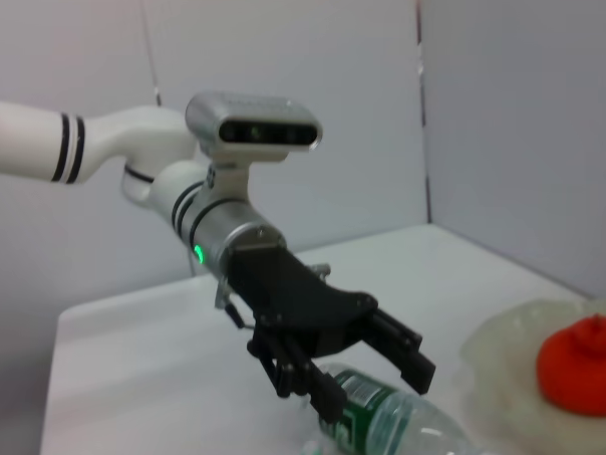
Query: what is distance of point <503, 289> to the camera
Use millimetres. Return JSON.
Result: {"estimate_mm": 761}
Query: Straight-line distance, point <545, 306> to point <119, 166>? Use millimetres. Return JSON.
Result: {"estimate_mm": 604}
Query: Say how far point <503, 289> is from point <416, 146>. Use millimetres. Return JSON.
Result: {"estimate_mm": 333}
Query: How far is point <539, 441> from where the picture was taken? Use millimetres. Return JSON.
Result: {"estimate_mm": 474}
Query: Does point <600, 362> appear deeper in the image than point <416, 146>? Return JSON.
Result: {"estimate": false}
